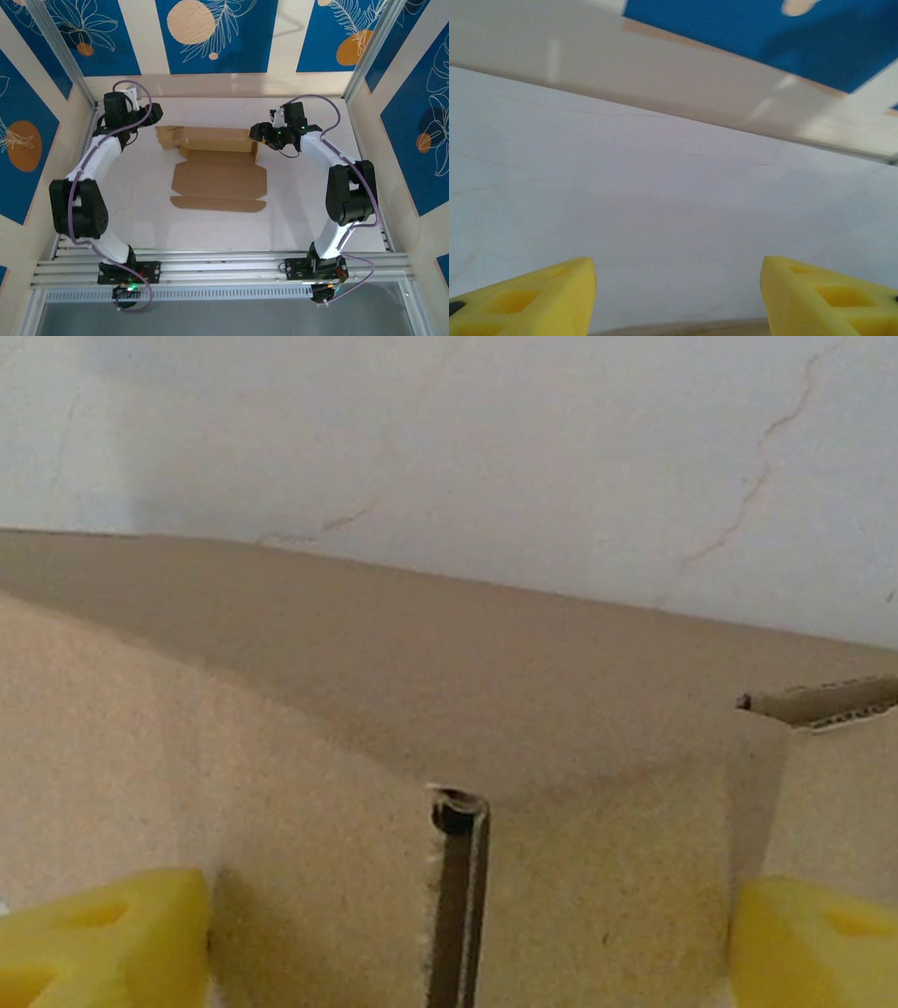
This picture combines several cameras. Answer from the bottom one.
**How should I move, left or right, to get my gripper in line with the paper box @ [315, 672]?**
Left.

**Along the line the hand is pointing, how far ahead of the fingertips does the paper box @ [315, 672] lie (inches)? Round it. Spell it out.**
One inch.

